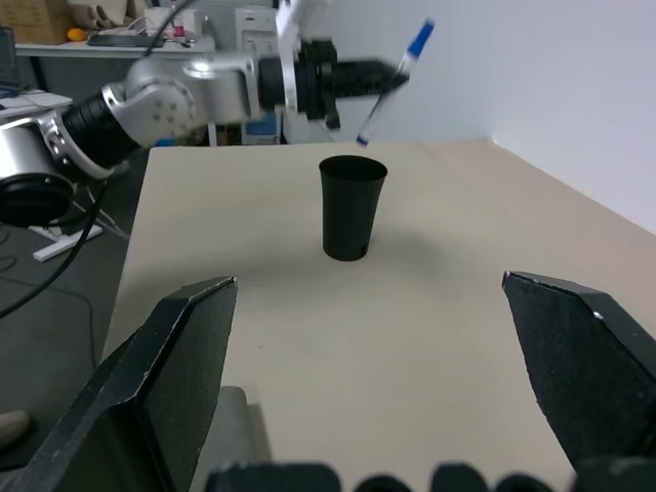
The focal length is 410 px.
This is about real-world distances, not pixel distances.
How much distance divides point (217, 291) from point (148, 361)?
29 millimetres

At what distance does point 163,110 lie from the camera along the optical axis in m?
0.330

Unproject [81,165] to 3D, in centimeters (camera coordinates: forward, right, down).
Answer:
(33.5, -20.3, -6.9)

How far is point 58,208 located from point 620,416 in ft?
1.261

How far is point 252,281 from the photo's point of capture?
46.1cm

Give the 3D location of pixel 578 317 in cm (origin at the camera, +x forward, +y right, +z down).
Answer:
(7.5, 4.8, 1.3)

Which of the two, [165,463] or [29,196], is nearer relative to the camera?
[165,463]

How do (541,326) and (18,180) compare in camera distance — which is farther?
(18,180)

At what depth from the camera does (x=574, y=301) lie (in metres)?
0.077

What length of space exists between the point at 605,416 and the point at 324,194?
16.87 inches

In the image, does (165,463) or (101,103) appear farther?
(101,103)

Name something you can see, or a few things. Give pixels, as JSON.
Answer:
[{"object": "cup", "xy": [352, 207]}, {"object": "marker", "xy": [419, 40]}]

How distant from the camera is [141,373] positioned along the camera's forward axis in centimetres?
6.1

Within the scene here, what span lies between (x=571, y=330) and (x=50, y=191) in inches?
14.38

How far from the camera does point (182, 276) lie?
1.505ft

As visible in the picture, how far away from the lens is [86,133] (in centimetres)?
32.8

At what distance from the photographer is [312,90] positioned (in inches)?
14.30

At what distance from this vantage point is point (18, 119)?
0.328 m
